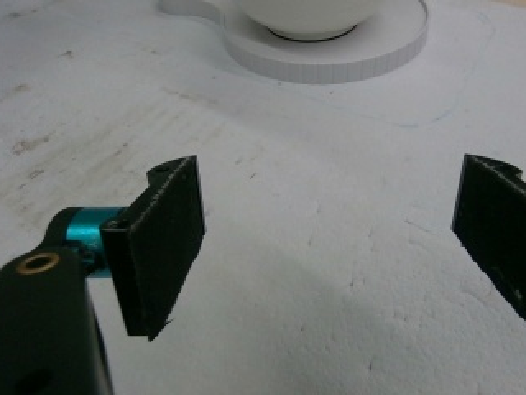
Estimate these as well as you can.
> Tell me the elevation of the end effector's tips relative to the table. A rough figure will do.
The tips are 5cm up.
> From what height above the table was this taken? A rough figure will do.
The camera is at 14cm.
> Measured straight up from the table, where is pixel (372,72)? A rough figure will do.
Its height is 0cm.
